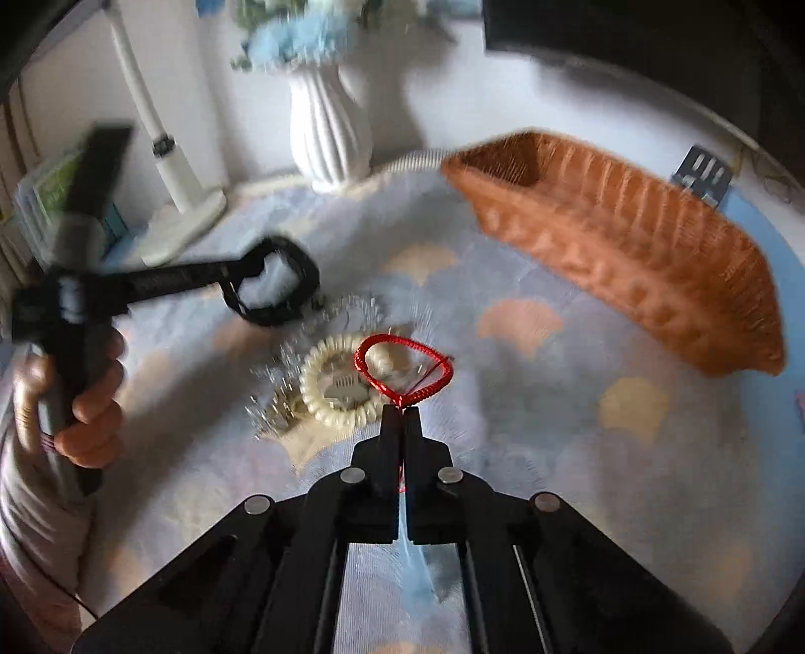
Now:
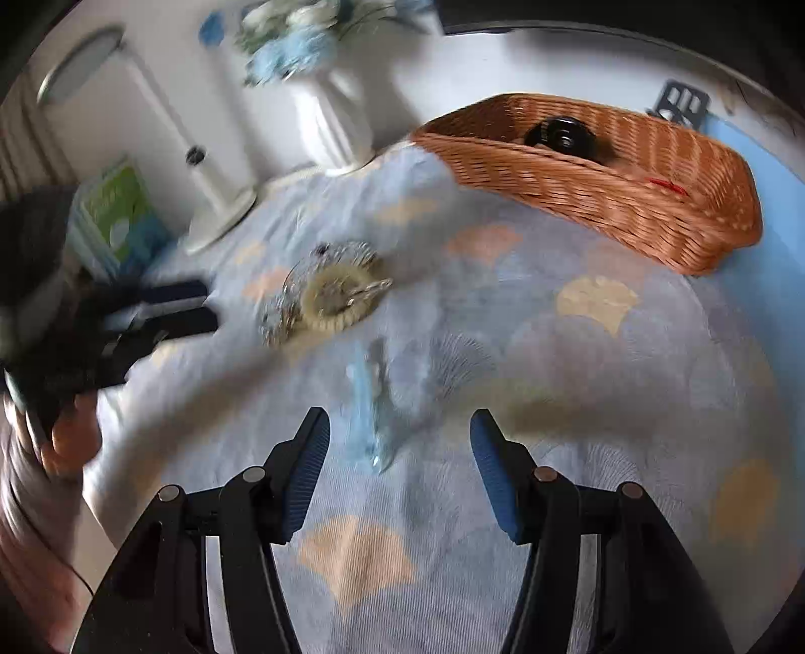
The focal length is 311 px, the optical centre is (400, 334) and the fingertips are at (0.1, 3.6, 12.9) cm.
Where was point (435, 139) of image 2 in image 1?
[470, 179]
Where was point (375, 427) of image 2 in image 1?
[422, 560]
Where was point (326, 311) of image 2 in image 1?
[339, 403]
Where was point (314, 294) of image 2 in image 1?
[317, 371]
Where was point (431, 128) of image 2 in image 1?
[464, 162]
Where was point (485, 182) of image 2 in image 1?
[514, 239]
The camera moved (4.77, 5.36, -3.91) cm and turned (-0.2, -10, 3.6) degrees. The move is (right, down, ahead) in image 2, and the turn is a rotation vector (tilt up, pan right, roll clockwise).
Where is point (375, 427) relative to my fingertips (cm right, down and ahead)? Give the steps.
Match in image 1: (422, 560)
Lens distortion: too large to triangulate
Depth: about 14.9 cm
Right of the camera: about -1.3 cm
Down from the camera: about 4.6 cm
Offset = (right, down, depth) - fingertips = (-1.3, 4.6, 14.9) - (0.1, 3.6, 12.9) = (-1.4, 1.0, 2.0) cm
Between the fingers? no
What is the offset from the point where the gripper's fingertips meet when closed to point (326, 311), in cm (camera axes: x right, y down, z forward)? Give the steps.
Match in image 1: (339, 403)
Lens distortion: small
With the camera's turn undone = (339, 403) rotated by (0.2, 10, -3.6) degrees = (398, 403)
Parallax in y = 403 - 311 = 92 px
Pixels from centre = 403 - 334 = 69 px
Depth = (focal length * move down - pixels from centre * move ahead) / parallax = (311 * 5.36 - 69 * (-3.91)) / 92 = (1666.96 - (-269.79)) / 92 = 1936.75 / 92 = 21.1 cm
Right of the camera: about -5.2 cm
Down from the camera: about -1.6 cm
Offset = (right, down, depth) - fingertips = (-5.2, -1.6, 21.1) - (0.1, 3.6, 12.9) = (-5.3, -5.2, 8.2) cm
Between the fingers? no
